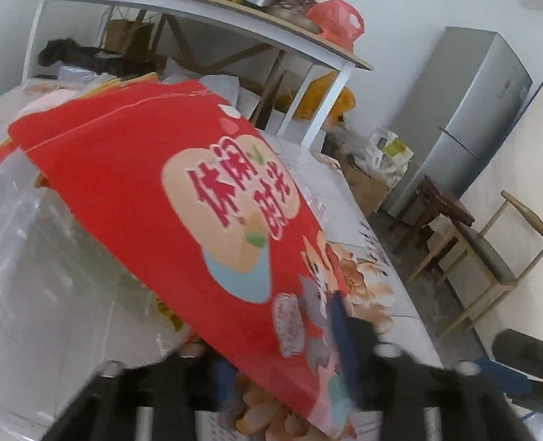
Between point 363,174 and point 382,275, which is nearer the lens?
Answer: point 382,275
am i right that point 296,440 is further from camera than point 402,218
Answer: no
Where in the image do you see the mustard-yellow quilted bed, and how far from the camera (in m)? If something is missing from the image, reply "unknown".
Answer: unknown
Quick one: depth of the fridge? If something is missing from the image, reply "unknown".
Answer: 1.350 meters
